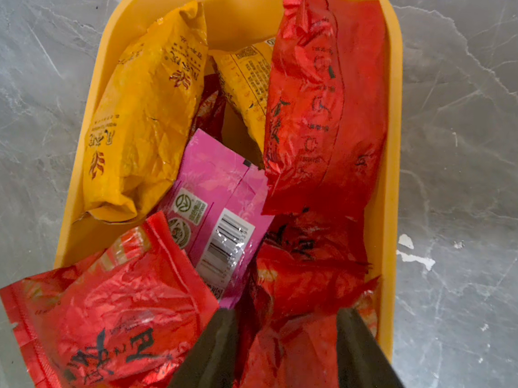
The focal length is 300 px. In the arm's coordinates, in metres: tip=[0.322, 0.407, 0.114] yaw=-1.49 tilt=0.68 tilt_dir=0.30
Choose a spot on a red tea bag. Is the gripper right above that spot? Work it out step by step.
Red tea bag: at (287, 376)
Spot straight below the gripper: (299, 290)
Error right in the image ≈ 0.001 m
Error up in the image ≈ -0.018 m
Image right, in the arm's axes = (cos(yaw), sin(yaw)) = (cos(-1.49), sin(-1.49)) = (0.081, -0.997)
Image up, in the arm's axes = (-sin(yaw), cos(yaw)) = (0.997, 0.081)
Move = error right * image right + error up * image up = 0.001 * (0.081, -0.997) + (-0.018) * (0.997, 0.081) = (-0.018, -0.002) m
Target = tip + move = (0.322, 0.407) + (-0.018, -0.002) = (0.304, 0.405) m
Length of the move = sqrt((-0.018)^2 + (-0.002)^2) = 0.018 m
Lined up (within 0.02 m)? 0.018 < 0.02, so yes
